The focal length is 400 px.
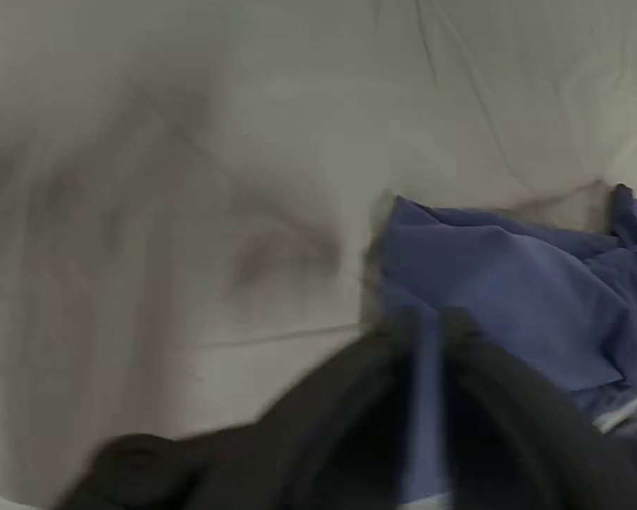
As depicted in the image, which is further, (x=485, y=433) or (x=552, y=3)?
(x=552, y=3)

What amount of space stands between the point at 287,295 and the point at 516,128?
0.198 metres

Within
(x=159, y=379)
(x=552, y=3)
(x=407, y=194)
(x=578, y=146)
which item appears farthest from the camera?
(x=552, y=3)

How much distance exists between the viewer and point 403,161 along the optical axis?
0.685ft

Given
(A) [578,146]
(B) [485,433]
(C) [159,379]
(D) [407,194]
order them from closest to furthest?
1. (B) [485,433]
2. (C) [159,379]
3. (D) [407,194]
4. (A) [578,146]

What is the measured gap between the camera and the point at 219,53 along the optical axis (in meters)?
0.182

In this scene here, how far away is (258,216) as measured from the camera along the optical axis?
0.178 metres

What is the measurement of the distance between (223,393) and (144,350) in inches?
1.37

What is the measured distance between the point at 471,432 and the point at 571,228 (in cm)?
22.7

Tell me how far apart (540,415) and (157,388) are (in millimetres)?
138

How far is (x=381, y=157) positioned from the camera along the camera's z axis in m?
0.205

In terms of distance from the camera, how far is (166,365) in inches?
6.10

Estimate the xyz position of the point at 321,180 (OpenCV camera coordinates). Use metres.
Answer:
(0.001, -0.035, 0.191)

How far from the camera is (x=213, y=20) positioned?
0.182 metres

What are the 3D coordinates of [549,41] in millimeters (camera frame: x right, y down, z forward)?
(211, -195, 289)

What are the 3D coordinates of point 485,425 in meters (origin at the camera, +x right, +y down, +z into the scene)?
(0.034, 0.040, 0.081)

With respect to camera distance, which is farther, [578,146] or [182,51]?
[578,146]

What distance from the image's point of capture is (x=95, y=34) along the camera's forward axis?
160 mm

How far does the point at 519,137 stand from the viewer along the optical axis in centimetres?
24.7

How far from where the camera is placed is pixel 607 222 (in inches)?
10.59

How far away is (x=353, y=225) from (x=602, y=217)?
22.4cm

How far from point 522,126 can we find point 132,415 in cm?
29.0

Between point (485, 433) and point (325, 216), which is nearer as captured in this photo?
point (485, 433)
